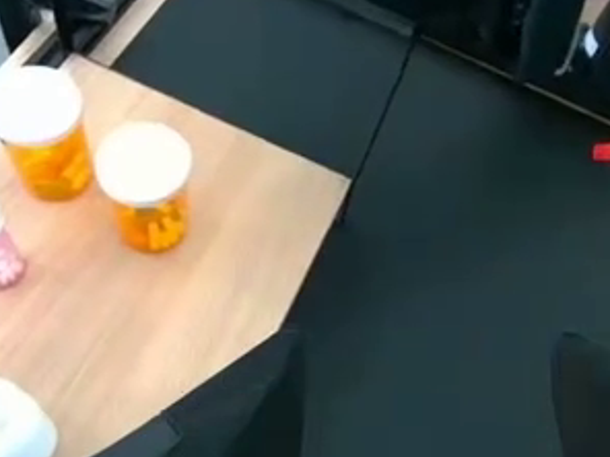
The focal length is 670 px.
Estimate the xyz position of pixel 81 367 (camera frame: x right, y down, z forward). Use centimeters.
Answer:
(-11.3, 7.1, 35.0)

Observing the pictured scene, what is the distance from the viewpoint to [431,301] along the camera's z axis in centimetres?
43.3

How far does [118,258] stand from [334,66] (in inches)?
9.14

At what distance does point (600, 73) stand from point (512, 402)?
27.3cm

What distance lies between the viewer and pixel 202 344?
0.36 m

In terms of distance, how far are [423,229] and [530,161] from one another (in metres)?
0.11

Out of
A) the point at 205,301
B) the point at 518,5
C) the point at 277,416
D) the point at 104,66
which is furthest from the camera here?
the point at 104,66

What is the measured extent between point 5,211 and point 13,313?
61mm

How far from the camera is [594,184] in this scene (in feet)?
1.63

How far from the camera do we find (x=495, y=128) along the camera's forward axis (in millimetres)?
508

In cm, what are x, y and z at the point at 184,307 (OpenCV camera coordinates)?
(-6.5, 4.4, 37.2)

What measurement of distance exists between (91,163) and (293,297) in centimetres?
14.0

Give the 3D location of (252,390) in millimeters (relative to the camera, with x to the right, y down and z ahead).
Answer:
(-6, 20, 82)

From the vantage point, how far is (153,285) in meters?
0.38

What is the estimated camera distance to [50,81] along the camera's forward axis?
1.138ft

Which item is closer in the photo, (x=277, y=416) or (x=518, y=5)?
(x=277, y=416)

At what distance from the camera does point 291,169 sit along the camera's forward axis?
420 mm

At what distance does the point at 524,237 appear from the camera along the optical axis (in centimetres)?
46.6

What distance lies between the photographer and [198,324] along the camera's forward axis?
36.8 centimetres

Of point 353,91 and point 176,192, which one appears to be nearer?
point 176,192

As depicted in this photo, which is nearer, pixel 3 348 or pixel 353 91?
pixel 3 348

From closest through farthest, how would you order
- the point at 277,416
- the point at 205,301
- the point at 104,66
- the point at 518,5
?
the point at 277,416 → the point at 518,5 → the point at 205,301 → the point at 104,66

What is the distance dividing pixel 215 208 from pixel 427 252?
14.7 cm
